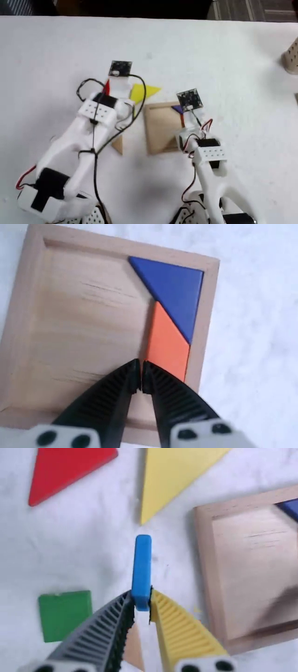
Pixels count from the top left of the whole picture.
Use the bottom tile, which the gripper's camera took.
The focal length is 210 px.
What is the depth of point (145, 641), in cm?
16.7
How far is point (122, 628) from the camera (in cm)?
9.8
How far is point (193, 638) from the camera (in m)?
0.090
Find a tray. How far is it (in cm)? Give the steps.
Pixel: (204, 564)
Edge pixels: (244, 497), (266, 645)
Size in the image = sqrt((266 - 244)^2 + (645 - 497)^2) = 150 px
Actual size: about 11.8 cm
Depth = focal length * actual size / size in the image = 210 * 11.8 / 150 = 16.5 cm
